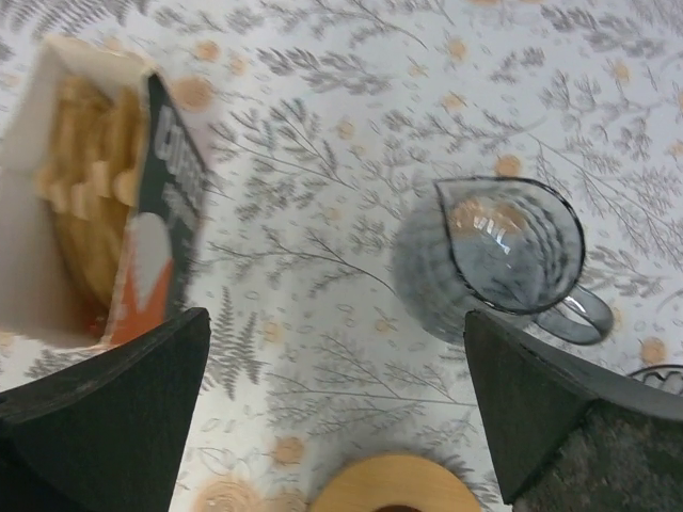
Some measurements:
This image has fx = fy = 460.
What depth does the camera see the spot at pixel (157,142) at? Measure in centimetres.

22.6 cm

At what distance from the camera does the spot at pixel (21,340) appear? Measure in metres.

0.312 m

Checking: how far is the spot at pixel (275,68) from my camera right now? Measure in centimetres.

36.1 cm

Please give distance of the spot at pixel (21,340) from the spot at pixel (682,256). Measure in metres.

0.487 m

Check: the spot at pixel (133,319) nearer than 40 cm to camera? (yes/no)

yes

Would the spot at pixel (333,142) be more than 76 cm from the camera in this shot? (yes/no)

no

